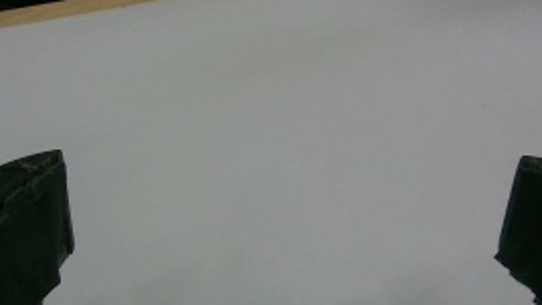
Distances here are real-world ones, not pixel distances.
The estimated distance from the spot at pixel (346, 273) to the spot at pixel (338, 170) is 63 mm.
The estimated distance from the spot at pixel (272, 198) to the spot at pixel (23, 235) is 153 mm.
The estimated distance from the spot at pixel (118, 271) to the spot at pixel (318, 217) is 93 mm.
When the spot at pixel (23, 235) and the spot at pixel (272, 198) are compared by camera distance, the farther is the spot at pixel (272, 198).
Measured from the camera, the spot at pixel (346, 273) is 184 mm away.
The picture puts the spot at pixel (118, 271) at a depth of 181 mm.
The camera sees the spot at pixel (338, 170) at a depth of 232 mm.
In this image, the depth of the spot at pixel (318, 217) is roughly 208 mm.
